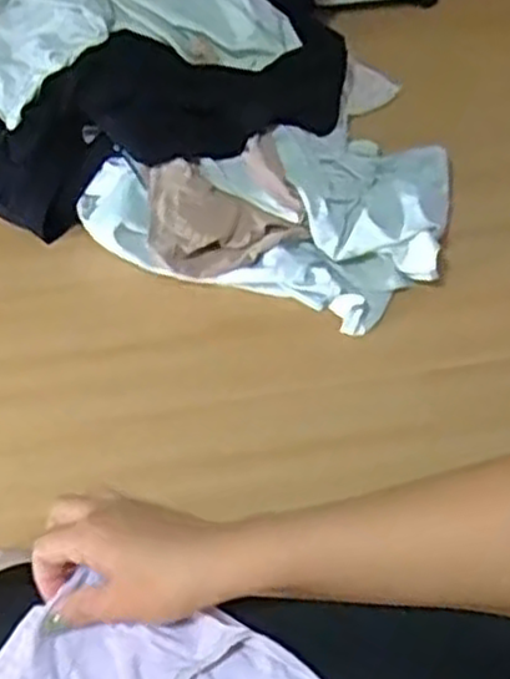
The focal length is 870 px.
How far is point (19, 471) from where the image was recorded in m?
1.165

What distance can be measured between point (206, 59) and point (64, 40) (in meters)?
0.223

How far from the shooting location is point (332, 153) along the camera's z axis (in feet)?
4.446

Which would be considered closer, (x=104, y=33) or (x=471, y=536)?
(x=471, y=536)

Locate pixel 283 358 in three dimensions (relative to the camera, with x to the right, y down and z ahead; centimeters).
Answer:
(4.0, 2.9, 124.5)

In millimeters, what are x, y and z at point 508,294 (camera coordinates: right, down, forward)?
(375, -63, 1325)

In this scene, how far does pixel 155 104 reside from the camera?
50.98 inches

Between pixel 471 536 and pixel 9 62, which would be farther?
pixel 9 62

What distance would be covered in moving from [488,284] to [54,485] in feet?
2.289

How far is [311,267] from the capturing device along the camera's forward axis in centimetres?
127.1

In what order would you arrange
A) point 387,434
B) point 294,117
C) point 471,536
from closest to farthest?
point 471,536 → point 387,434 → point 294,117

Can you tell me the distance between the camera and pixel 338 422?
1223mm

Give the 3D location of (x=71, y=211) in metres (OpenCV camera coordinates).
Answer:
(-0.271, -0.187, 1.291)

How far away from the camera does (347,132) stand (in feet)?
4.881

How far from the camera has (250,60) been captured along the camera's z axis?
54.78 inches

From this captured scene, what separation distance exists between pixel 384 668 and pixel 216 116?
0.967 m

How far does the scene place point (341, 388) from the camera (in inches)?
48.99

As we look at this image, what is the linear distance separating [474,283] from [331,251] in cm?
22.2

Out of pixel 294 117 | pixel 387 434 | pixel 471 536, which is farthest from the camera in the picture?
pixel 294 117

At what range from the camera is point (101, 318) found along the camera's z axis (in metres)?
1.250

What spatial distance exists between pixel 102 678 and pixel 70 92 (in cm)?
98.6

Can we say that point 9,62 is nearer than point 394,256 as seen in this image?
No

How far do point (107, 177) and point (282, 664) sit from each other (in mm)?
933
